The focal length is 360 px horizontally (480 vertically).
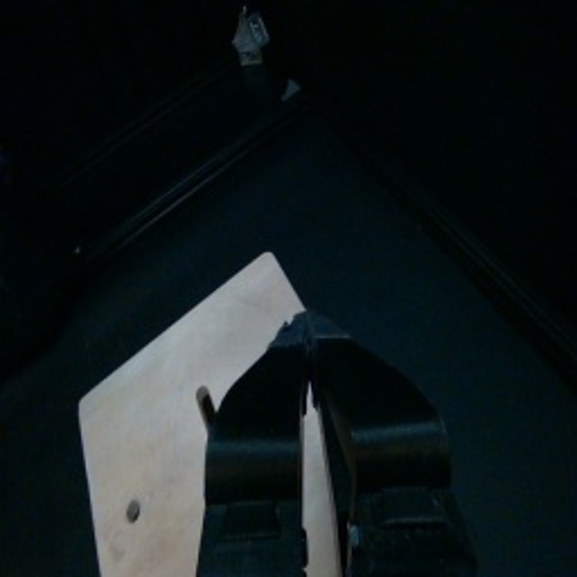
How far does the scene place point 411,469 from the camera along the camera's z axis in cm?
7.1

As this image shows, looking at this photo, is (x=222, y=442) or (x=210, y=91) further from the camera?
(x=210, y=91)

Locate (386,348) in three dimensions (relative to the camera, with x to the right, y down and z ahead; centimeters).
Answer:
(8.1, 3.9, 30.0)

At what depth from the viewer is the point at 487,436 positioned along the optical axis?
0.822 ft

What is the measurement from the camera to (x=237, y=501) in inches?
2.79

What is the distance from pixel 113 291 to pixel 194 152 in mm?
187

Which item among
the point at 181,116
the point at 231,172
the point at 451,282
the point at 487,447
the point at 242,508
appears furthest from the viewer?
the point at 181,116

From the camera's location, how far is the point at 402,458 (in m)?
0.071

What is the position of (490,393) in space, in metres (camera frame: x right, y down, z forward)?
(0.150, 0.060, 0.264)

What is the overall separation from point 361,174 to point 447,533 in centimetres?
36.6

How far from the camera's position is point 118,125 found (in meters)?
0.572

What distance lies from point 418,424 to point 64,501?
13.24 inches

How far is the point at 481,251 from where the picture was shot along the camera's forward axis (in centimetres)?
30.0

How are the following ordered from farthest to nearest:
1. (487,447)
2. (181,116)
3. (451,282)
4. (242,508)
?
(181,116) → (451,282) → (487,447) → (242,508)

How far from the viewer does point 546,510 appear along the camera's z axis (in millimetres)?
223

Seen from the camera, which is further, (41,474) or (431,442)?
(41,474)

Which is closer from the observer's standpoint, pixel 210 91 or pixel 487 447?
pixel 487 447

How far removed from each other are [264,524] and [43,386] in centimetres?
39.0

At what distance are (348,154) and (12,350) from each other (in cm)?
40.5

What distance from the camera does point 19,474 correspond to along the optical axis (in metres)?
0.322

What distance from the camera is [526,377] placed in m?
0.263

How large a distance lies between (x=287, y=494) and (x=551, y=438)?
0.252m

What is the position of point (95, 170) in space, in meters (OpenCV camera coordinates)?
(-0.300, -0.135, 0.542)
